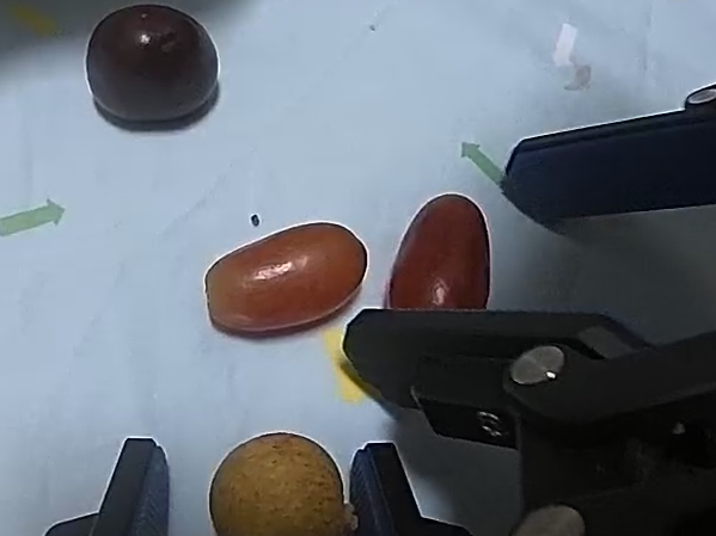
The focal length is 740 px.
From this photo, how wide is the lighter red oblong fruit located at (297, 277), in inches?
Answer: 0.7 inches
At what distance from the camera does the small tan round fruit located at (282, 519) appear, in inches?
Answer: 4.2 inches
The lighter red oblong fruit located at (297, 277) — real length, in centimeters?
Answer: 3.1 centimeters
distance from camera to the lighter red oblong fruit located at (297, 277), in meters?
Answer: 0.133 meters
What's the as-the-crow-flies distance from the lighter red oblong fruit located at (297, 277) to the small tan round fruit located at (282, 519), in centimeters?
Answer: 4.5 centimeters
